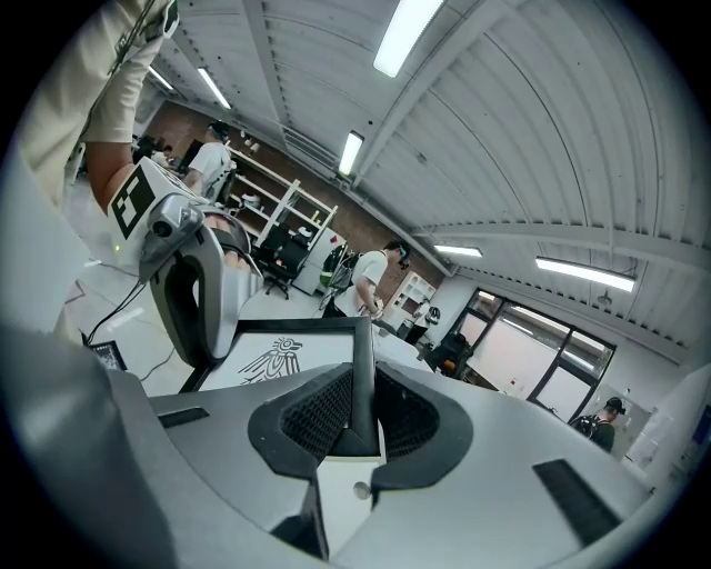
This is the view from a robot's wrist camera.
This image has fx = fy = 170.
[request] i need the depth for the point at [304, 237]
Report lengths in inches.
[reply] 138.6 in
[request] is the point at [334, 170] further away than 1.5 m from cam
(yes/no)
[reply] yes
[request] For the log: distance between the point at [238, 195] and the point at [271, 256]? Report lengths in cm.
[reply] 210.3 cm
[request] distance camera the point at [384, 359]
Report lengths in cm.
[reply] 129.7 cm
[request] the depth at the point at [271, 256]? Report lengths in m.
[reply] 2.984 m
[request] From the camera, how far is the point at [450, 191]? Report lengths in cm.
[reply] 222.5 cm
